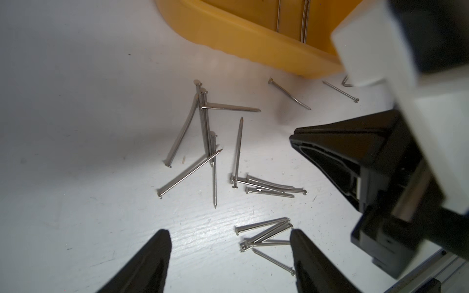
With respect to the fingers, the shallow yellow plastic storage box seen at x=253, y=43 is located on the right.
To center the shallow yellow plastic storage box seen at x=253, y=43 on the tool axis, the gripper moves 1.9 centimeters to the right and 9.7 centimeters up.
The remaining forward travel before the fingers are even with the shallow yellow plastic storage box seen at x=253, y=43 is 10.2 centimeters.
